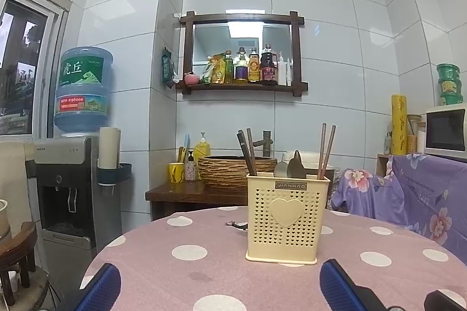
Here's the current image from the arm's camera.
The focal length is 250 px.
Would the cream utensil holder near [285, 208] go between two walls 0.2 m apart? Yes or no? Yes.
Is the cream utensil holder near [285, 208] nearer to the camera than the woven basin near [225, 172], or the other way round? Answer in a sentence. Between the woven basin near [225, 172] and the cream utensil holder near [285, 208], the one that comes first in depth is the cream utensil holder.
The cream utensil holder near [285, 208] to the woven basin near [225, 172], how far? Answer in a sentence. The cream utensil holder near [285, 208] and the woven basin near [225, 172] sit about 0.667 m from each other.
